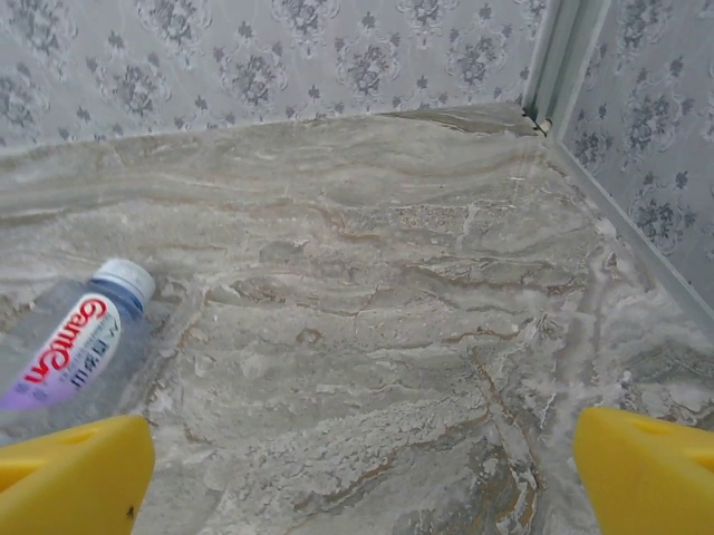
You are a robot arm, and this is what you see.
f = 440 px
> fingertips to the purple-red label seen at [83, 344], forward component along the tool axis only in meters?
That'd be 0.099 m.
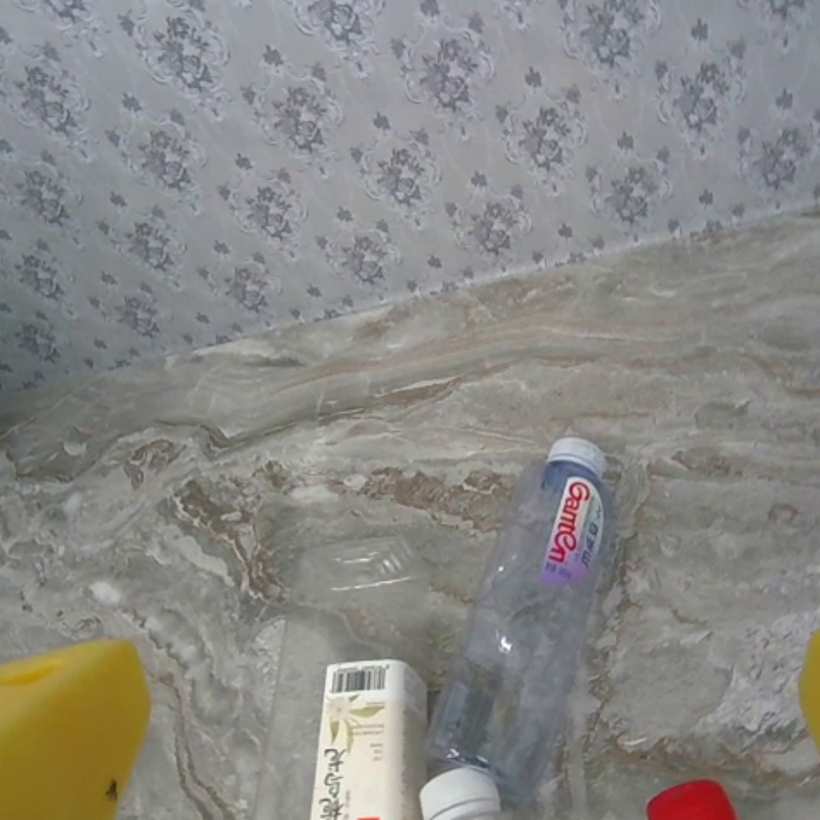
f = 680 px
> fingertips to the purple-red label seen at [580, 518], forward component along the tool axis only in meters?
That'd be 0.213 m.
